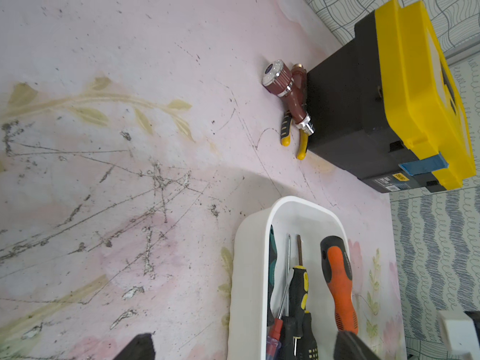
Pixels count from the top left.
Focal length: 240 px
If air were blown at the screwdriver at pixel [336, 268] from the photo's middle outward, which way would the screwdriver at pixel [336, 268] be pushed, left or right?
(A) left
(B) right

(B) right

Which side edge, right or left, could the screwdriver at pixel [336, 268] reach with the shorter sideways trip?
(A) right
(B) left

(A) right

